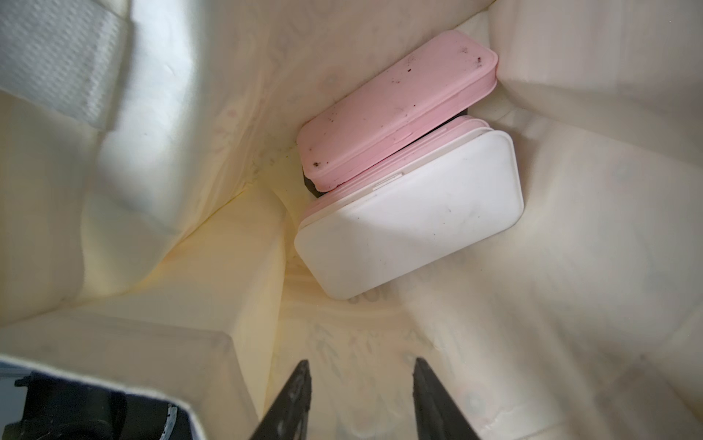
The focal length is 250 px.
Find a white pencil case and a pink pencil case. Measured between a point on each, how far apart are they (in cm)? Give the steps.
White pencil case: at (407, 221), depth ≈ 21.9 cm
Pink pencil case: at (395, 114), depth ≈ 22.5 cm
Difference in the image plane ≈ 9.2 cm
Depth difference = 22.5 − 21.9 = 0.6 cm
Total distance = √(difference in the image plane² + depth difference²) = √(9.2² + 0.6²) = 9.2 cm
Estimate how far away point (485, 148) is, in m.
0.19
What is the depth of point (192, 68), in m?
0.10
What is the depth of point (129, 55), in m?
0.09
